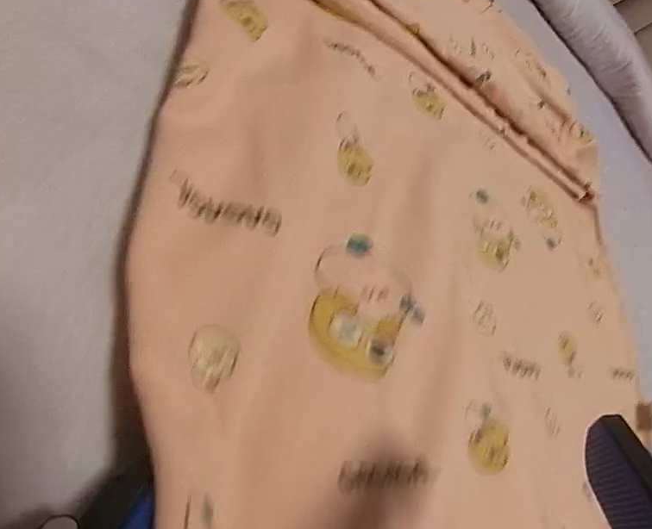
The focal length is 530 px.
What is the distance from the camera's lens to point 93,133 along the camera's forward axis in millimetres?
119

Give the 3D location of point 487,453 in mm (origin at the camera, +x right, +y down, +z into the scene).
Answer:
(55, 66, 171)

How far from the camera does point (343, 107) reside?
7.63 inches

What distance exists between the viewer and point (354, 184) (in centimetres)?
17.9

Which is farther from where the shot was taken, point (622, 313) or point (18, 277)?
point (622, 313)

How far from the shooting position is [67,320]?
0.10 m

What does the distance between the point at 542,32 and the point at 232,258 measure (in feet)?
1.88

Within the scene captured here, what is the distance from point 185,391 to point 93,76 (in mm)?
83

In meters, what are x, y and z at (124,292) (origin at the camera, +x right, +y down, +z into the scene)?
(-0.044, 0.006, 0.111)

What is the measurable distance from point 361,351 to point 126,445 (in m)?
0.07

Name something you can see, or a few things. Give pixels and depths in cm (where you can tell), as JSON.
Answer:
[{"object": "thick band", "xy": [407, 0]}, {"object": "peach garment", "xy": [371, 269], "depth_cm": 16.8}]

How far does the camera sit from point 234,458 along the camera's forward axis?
0.360ft

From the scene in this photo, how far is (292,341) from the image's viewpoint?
0.444 feet

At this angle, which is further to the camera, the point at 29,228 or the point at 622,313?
the point at 622,313

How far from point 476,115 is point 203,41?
188 mm

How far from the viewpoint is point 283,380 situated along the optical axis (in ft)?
0.42

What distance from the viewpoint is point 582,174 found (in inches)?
14.36

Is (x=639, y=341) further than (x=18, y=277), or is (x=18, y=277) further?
(x=639, y=341)
